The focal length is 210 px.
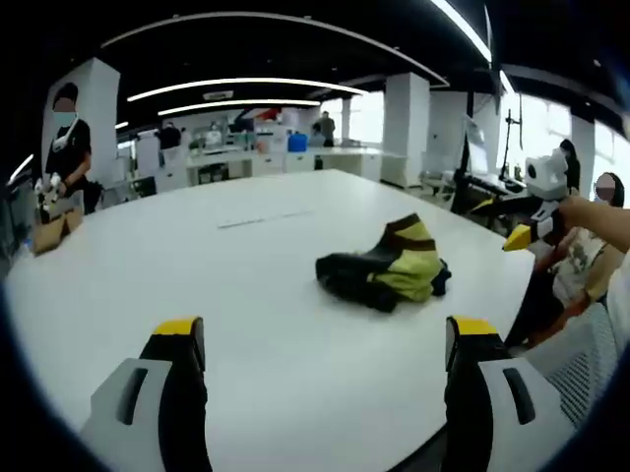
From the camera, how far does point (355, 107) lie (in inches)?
197.35

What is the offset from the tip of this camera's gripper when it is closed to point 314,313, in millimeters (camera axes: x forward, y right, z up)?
(152, -11, -62)

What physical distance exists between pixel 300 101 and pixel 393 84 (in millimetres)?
3114

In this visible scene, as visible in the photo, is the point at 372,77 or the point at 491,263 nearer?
the point at 491,263

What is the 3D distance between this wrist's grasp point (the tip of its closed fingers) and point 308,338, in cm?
14.3

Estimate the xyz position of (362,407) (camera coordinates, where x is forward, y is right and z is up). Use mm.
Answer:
(153, 39, -177)

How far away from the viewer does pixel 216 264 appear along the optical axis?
1.198 ft

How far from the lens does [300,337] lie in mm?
240

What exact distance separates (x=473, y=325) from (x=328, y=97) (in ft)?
22.322

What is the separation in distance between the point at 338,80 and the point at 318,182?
4.896 m

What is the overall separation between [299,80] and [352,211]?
15.809 ft

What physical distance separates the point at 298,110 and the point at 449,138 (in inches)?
174.48

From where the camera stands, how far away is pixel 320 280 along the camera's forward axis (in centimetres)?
32.5

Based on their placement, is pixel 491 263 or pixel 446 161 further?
pixel 446 161

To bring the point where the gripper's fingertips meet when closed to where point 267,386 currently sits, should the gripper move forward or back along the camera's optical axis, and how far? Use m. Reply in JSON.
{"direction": "forward", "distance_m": 0.050}

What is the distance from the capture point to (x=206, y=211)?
2.010 ft

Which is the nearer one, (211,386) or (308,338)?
(211,386)

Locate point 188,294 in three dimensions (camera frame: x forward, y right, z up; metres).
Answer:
(0.284, -0.226, -0.103)

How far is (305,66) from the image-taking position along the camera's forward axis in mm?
3471

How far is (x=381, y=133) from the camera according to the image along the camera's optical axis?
4.454 meters

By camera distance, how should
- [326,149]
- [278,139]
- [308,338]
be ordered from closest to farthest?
1. [308,338]
2. [278,139]
3. [326,149]

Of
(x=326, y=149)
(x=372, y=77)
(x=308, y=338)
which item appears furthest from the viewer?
(x=372, y=77)

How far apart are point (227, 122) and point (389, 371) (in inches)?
263.30

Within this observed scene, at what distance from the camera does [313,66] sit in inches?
137.49

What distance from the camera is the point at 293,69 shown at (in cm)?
359.8

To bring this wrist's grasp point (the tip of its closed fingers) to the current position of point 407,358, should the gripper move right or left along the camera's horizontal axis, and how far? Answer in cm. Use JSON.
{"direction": "right", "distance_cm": 10.2}

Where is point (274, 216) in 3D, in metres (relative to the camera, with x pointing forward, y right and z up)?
(0.578, -0.141, 0.045)
